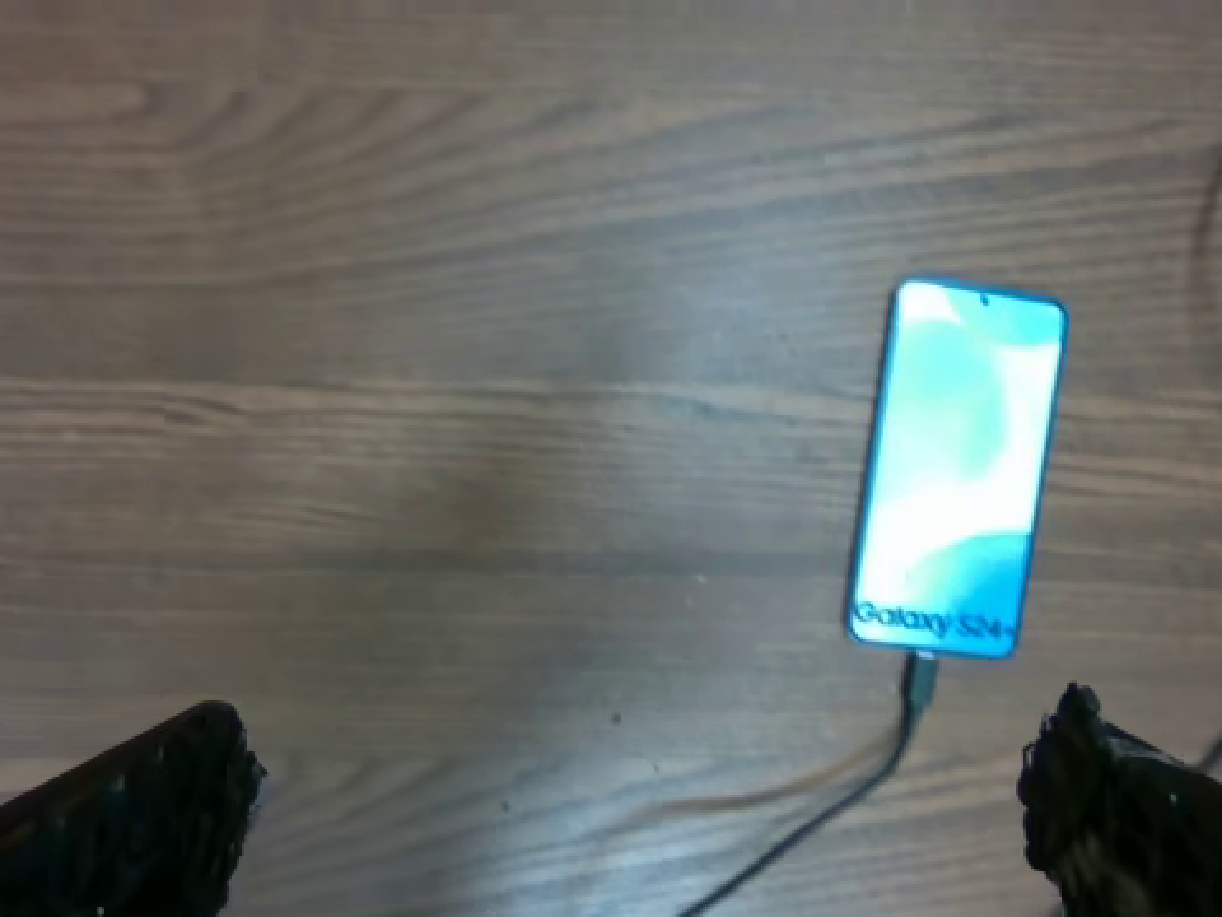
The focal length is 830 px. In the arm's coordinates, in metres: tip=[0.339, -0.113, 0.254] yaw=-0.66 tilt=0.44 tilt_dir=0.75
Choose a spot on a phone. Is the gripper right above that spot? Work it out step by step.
Phone: at (978, 340)
Where the gripper would land: (608, 521)
Offset right in the image: about 0.158 m
Offset up in the image: about 0.079 m
Image right, in the arm's axes = (cos(yaw), sin(yaw)) = (cos(-0.66), sin(-0.66)) = (0.790, -0.613)
Image up, in the arm's axes = (-sin(yaw), cos(yaw)) = (0.613, 0.790)
Move = offset right * image right + offset up * image up = 0.158 * (0.790, -0.613) + 0.079 * (0.613, 0.790) = (0.173, -0.034) m
Target = tip + move = (0.339, -0.113) + (0.173, -0.034) = (0.512, -0.147) m
Distance to move = sqrt(0.173^2 + (-0.034)^2) = 0.176 m
Lined up (within 0.02 m)? 0.176 >= 0.02, so no
